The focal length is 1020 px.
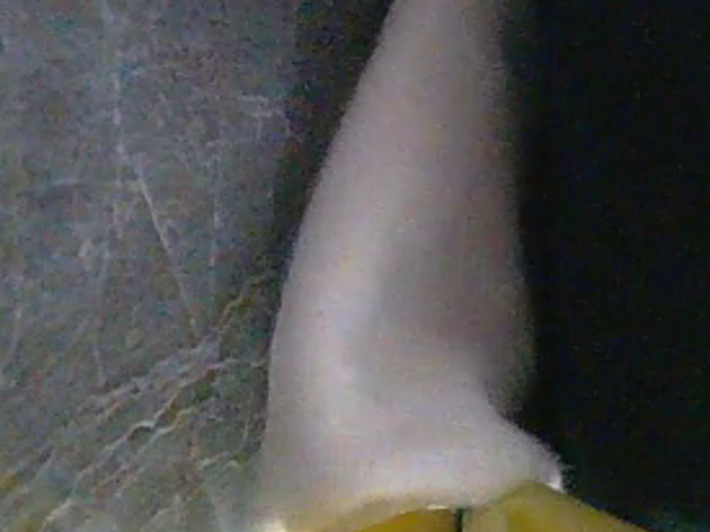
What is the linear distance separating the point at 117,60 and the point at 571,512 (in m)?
0.051

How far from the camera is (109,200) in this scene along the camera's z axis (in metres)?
0.074

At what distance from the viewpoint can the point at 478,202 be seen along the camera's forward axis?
11.0 cm

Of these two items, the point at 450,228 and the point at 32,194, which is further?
the point at 450,228

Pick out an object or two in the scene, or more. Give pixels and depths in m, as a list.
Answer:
- soft cream-white t-shirt (406,282): 0.105 m

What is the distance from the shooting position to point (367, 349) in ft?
0.336

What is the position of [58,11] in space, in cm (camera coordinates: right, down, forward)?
(-1.9, -1.6, 6.5)

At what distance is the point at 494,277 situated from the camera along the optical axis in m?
0.110

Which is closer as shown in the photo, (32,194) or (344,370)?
(32,194)

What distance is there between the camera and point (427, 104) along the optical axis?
0.358 feet

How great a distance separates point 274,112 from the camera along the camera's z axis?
3.77 inches

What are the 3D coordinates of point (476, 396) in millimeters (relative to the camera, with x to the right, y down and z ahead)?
(12, 13, 104)

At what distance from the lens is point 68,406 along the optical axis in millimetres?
74

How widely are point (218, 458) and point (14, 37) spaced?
48 millimetres

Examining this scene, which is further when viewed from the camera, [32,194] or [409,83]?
[409,83]

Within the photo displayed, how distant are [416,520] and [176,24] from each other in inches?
1.74

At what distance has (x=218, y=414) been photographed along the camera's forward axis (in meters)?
0.096

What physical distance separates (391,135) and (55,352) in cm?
4.7
